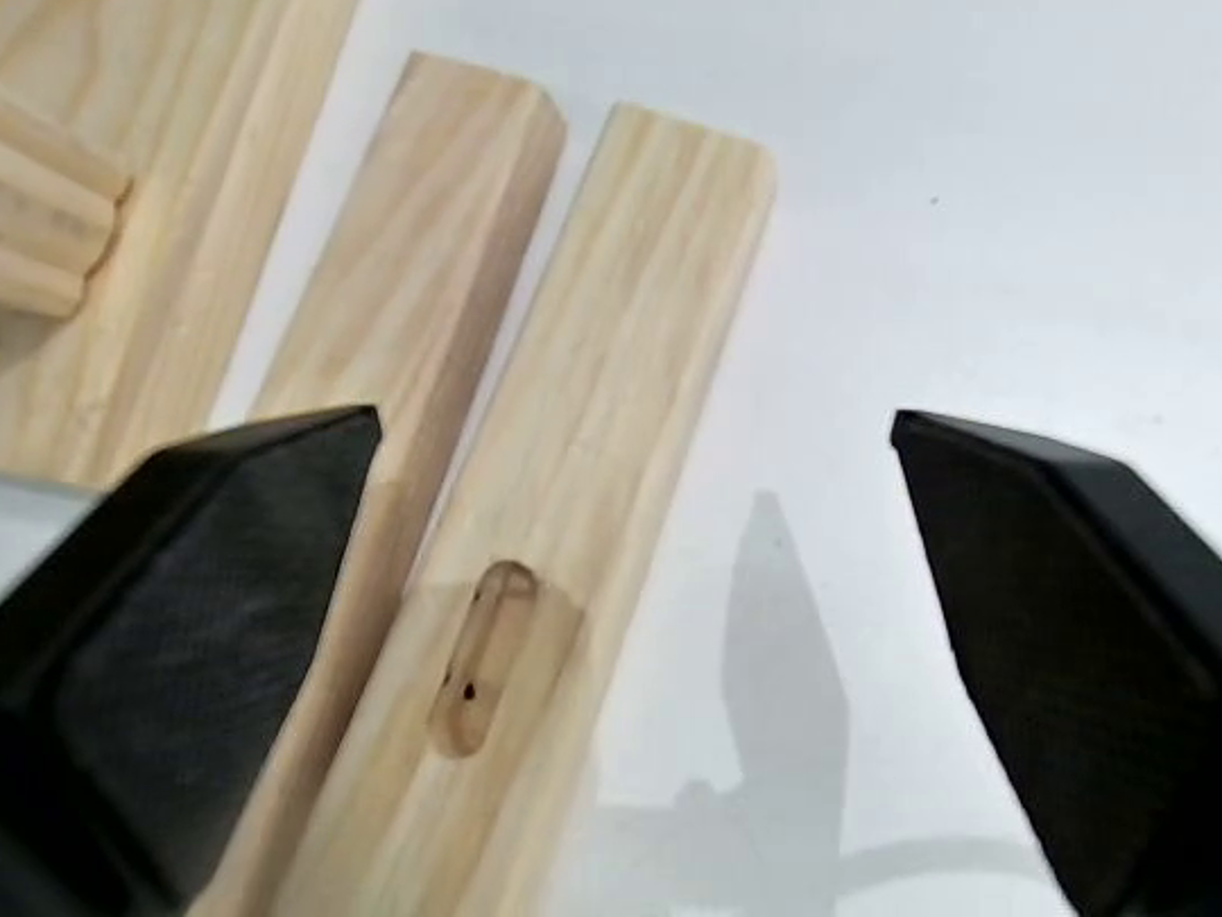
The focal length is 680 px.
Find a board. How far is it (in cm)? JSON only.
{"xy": [455, 770], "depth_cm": 10.8}
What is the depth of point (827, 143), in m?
0.160
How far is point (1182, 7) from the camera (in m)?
0.156
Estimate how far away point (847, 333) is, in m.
0.146
